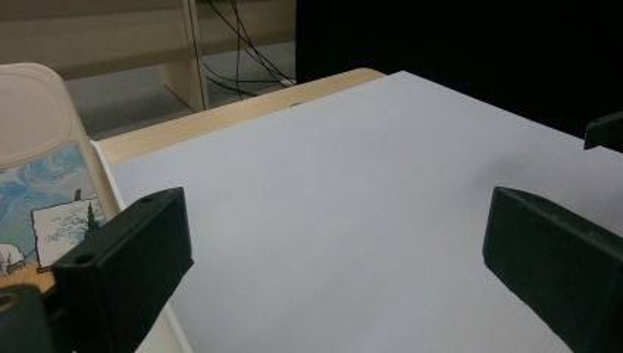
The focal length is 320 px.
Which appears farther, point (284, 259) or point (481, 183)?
point (481, 183)

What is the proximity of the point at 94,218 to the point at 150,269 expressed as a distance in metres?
0.174

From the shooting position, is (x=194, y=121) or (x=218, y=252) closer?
(x=218, y=252)

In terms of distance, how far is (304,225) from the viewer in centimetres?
31.2

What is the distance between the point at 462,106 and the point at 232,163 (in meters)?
0.413

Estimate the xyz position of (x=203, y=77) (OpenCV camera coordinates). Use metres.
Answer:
(-0.567, -0.525, 1.674)

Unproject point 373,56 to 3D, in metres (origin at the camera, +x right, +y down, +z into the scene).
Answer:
(0.261, -0.501, 1.325)

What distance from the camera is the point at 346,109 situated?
512 millimetres

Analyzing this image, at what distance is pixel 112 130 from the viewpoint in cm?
162.3

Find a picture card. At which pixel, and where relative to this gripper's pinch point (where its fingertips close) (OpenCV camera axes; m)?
[46, 214], offset (-0.177, 0.016, 0.086)

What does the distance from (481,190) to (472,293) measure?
15.2 centimetres

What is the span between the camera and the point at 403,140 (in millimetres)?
455

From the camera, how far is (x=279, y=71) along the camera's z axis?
2244 mm

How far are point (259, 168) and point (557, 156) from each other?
1.360ft

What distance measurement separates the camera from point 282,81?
2.111 metres

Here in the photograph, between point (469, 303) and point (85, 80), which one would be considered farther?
point (85, 80)

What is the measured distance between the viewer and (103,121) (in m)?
1.687

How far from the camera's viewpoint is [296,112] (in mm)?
494
